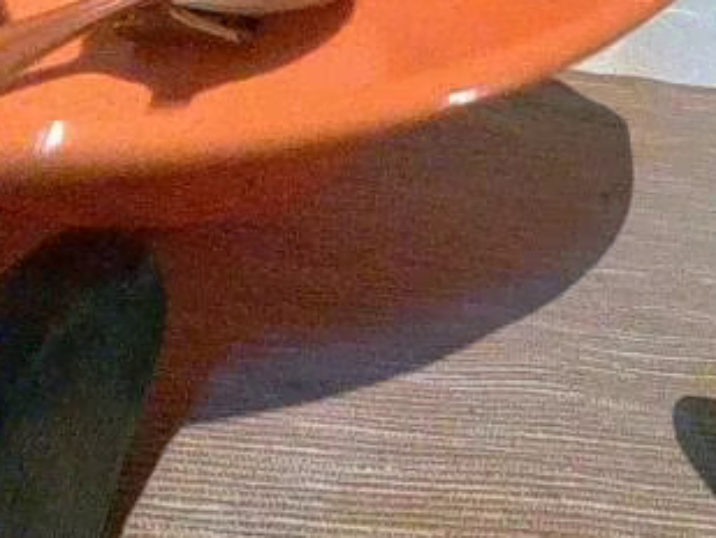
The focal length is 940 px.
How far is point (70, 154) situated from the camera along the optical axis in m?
0.078

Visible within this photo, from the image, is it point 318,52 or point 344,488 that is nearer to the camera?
point 344,488

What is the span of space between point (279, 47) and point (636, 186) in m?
0.082

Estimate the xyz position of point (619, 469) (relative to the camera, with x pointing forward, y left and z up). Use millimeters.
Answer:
(118, -33, -25)

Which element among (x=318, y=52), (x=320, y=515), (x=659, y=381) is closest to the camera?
(x=320, y=515)

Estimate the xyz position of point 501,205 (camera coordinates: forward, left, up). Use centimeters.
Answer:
(18.5, -2.9, 1.3)

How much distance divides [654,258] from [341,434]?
0.081 meters

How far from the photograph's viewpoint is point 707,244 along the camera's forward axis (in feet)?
0.590

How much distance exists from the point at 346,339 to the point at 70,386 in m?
0.064

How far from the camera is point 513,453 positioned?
11.9 centimetres

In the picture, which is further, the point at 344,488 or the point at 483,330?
the point at 483,330

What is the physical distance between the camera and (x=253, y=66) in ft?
0.579

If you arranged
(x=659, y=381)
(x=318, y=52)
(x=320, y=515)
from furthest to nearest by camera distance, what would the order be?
1. (x=318, y=52)
2. (x=659, y=381)
3. (x=320, y=515)

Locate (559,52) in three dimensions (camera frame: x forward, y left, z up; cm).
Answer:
(10.0, -2.2, 2.4)

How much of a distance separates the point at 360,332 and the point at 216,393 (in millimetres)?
25

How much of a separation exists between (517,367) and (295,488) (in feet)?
0.136

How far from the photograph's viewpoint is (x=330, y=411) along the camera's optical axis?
123mm

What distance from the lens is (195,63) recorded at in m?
0.175

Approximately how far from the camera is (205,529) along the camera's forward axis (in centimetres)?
10.4

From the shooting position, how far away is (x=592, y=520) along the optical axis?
0.362ft

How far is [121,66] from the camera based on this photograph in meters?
0.172

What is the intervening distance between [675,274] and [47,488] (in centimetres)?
12.5

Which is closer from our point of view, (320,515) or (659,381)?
(320,515)
